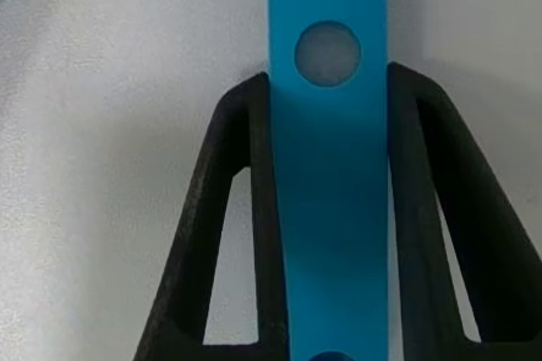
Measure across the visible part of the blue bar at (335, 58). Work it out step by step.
True size ≈ 1.7 cm
Edge pixels: (269, 59), (387, 58)
Apparent size = √((387 - 269)² + (59 - 58)²) = 118 px
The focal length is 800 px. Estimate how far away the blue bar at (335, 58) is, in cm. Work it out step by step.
Depth = focal length · true size / apparent size = 800 · 1.7 / 118 = 11.5 cm
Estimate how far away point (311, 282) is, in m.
0.12
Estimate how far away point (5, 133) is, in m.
0.13
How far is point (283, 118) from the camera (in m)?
0.12
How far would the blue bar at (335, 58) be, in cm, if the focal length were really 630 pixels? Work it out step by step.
Depth = focal length · true size / apparent size = 630 · 1.7 / 118 = 9.1 cm
